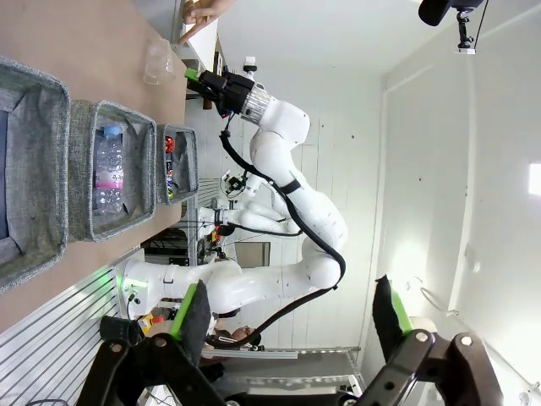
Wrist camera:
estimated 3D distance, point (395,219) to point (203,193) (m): 2.135
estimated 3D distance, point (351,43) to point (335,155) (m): 1.372
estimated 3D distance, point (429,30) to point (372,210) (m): 2.224
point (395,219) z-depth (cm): 323.3
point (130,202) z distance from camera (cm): 65.8
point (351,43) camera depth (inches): 104.6
